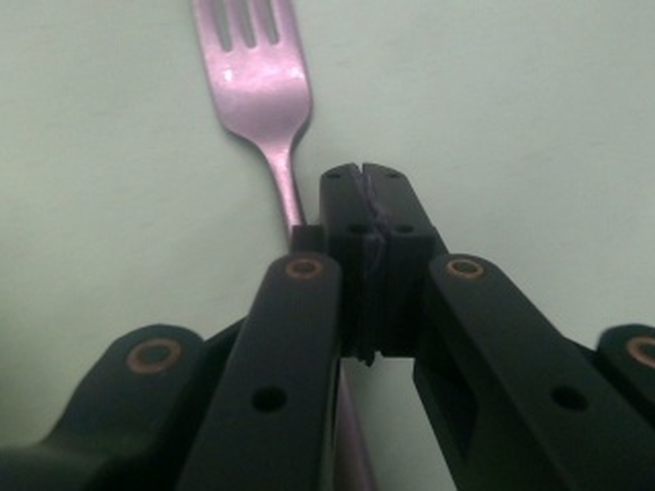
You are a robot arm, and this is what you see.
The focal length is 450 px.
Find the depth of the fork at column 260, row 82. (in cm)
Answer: About 11cm.
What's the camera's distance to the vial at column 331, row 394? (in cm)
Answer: I can't see the vial here.
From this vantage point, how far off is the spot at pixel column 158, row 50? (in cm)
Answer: 10cm or so.
